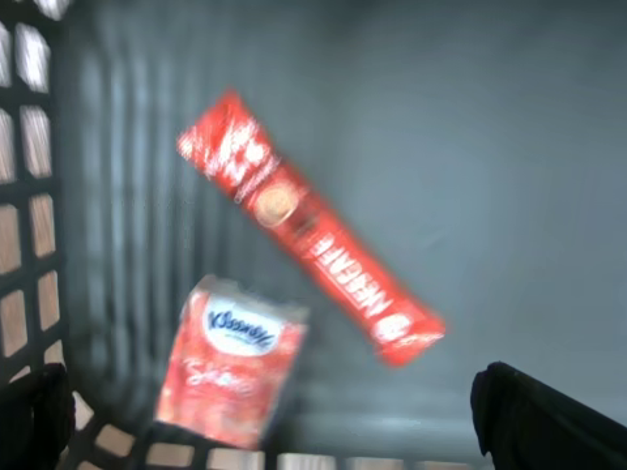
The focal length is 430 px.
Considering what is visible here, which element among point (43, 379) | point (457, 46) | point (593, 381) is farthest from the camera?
point (593, 381)

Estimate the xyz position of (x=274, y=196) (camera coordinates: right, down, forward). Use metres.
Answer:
(-0.018, -0.017, 0.191)

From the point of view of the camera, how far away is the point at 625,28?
0.195m

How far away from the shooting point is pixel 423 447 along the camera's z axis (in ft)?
0.768

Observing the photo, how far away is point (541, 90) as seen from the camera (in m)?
0.200

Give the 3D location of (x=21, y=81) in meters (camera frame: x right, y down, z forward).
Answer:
(-0.111, -0.058, 0.151)

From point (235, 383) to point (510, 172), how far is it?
16.4 centimetres

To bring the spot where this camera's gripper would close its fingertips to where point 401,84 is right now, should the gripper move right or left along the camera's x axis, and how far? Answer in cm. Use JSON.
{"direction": "right", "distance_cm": 4.8}

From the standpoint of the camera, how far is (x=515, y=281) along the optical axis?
222 mm

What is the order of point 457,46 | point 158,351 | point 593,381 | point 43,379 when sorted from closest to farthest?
point 43,379 < point 457,46 < point 158,351 < point 593,381

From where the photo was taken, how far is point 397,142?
201mm

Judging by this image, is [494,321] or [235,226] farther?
[494,321]

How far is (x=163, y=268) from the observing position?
20.7 centimetres

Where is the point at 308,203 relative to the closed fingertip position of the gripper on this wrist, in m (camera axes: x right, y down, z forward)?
(0.006, -0.048, 0.099)

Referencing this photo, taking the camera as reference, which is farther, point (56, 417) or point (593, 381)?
point (593, 381)

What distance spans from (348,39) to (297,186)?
68 mm

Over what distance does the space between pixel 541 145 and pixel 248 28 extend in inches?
5.70

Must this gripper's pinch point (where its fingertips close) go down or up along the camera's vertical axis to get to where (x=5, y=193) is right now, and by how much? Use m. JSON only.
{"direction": "up", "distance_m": 0.049}

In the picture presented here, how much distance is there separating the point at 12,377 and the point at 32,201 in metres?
0.072

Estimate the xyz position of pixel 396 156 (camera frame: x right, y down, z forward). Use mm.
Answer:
(38, -37, 202)

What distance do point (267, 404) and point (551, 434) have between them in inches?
5.92

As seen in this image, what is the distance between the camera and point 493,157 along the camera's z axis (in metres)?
0.206

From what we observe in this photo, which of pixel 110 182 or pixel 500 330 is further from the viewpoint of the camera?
pixel 500 330

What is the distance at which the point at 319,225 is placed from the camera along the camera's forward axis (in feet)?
0.643

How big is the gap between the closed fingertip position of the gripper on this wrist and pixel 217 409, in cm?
12.5

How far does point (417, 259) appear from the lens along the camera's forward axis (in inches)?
8.48

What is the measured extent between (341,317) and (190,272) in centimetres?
8.1
